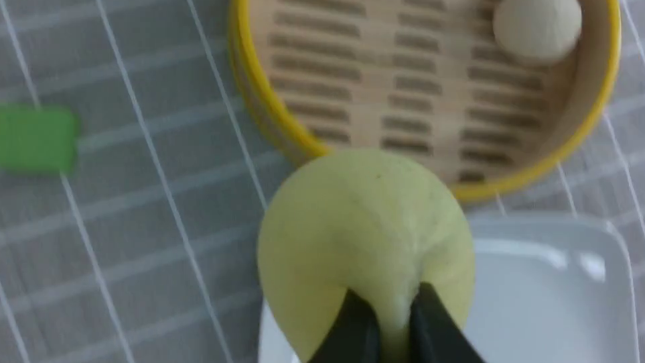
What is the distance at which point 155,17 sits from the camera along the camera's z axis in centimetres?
35.6

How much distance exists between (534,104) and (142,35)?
0.24 metres

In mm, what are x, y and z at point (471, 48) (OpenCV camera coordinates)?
(91, -81, 361)

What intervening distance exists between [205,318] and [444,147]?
167mm

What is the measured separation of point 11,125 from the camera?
30.5 cm

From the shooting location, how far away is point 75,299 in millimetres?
337

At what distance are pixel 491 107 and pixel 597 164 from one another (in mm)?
101

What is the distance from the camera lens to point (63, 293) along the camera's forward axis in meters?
0.34

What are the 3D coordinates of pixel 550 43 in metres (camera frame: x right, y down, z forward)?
(0.134, -0.081, 0.348)

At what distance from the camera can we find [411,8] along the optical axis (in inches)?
14.08

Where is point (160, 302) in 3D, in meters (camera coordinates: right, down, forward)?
(-0.089, 0.067, 0.344)

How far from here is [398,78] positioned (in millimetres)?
349

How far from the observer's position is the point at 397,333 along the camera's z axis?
0.10 metres

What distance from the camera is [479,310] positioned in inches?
14.75

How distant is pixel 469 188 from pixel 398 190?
0.734ft

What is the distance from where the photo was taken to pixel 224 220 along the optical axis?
1.160 feet

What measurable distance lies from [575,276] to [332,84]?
202 millimetres

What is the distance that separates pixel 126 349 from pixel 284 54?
0.598 feet
